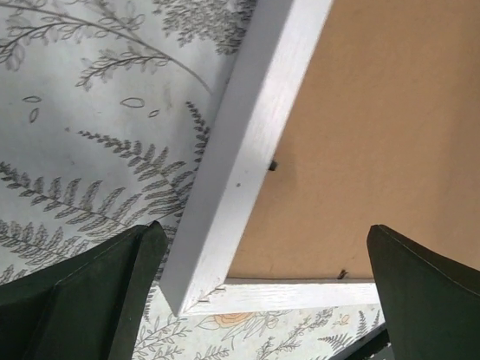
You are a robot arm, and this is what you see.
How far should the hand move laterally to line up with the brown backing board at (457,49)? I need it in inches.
Right: 4.3 in
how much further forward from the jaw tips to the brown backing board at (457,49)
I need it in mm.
111 mm
